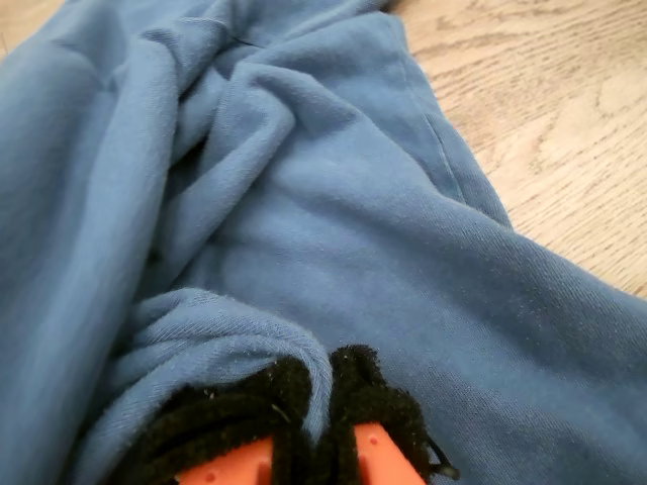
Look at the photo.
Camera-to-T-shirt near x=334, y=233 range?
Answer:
The depth is 12.4 cm.
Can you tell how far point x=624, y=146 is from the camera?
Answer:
13.0 cm or so.
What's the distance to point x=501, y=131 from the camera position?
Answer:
13.8 cm, roughly.
